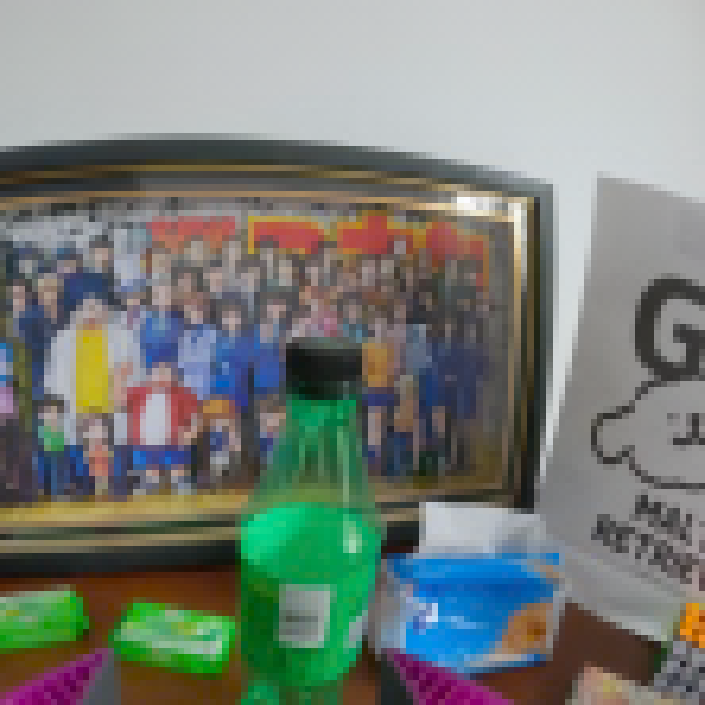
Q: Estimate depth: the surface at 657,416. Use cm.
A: 38.3 cm from the camera.
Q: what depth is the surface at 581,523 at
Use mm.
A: About 426 mm.
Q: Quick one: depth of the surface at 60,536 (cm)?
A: It's about 39.4 cm away.
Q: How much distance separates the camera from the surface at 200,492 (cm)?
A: Approximately 44.1 cm.
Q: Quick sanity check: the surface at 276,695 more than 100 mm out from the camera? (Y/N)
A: Y
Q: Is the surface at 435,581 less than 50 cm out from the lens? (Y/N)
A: Y
